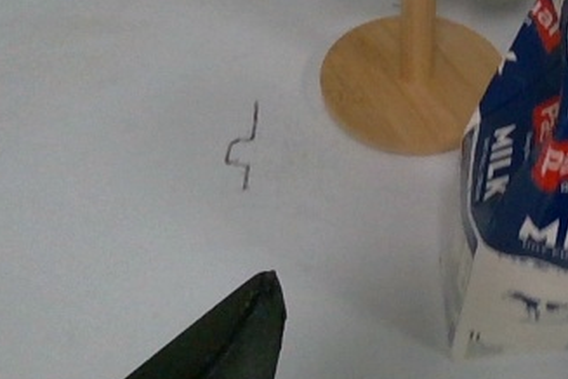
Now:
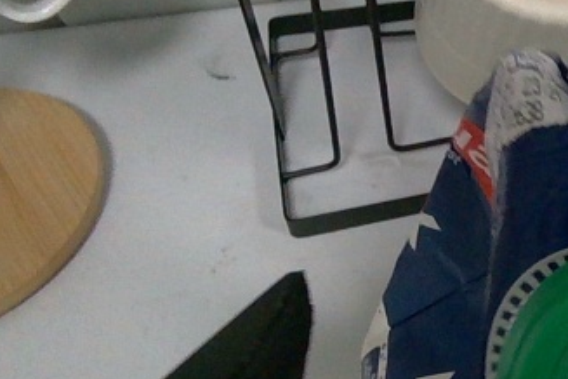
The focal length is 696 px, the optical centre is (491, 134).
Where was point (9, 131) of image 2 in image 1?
[448, 42]
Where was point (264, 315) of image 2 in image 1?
on the gripper
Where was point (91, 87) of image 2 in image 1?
[480, 25]
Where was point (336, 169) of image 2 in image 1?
out of view
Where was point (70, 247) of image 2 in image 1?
hidden
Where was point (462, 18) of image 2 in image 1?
out of view
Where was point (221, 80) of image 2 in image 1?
hidden
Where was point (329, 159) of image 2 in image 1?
out of view
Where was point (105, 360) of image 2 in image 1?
hidden
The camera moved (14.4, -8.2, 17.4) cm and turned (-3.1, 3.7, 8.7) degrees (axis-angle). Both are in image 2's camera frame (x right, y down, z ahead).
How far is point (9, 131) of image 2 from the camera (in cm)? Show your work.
Match in image 1: (448, 42)
Lens distortion: too large to triangulate
Depth ≈ 30.9 cm
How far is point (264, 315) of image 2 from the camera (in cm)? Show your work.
Match in image 1: it moves with the camera, so can't triangulate
Depth ≈ 8.7 cm
